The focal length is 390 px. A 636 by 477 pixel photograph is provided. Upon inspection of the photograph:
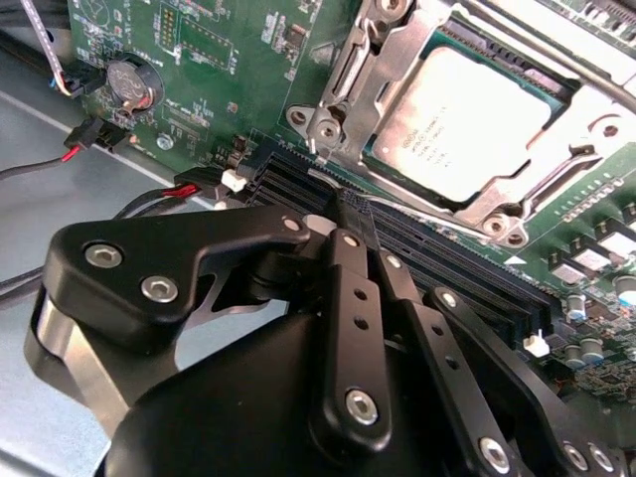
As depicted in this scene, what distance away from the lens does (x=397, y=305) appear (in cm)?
10.3

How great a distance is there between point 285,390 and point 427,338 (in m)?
0.037

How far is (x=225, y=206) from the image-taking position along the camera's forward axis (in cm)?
16.9

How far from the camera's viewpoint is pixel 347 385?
66 millimetres

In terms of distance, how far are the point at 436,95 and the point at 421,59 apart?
0.037ft

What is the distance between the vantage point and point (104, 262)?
0.073 metres

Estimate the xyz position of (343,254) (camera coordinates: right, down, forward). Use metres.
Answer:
(0.007, 0.005, 0.110)

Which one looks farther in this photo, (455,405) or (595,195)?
(595,195)

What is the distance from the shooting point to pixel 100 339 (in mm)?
69

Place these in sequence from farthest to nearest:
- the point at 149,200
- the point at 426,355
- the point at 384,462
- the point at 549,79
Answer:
the point at 149,200 → the point at 549,79 → the point at 426,355 → the point at 384,462

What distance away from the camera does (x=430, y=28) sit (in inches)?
4.05

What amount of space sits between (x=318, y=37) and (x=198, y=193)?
7.4cm

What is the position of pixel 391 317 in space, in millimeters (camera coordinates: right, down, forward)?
(20, 22, 105)

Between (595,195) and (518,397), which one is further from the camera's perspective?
(595,195)

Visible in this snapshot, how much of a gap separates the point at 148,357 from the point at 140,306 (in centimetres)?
1.0

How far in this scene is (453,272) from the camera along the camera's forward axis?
0.168 meters

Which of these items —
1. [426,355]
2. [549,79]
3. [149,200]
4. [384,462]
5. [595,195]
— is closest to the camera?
[384,462]

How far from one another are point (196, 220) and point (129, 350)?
36 mm

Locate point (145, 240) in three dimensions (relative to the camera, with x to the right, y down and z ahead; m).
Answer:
(-0.036, 0.001, 0.082)

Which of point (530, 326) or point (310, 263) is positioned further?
point (530, 326)

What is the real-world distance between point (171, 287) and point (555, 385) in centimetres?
19.6

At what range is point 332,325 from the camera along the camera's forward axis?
0.079m

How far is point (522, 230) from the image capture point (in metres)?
0.145
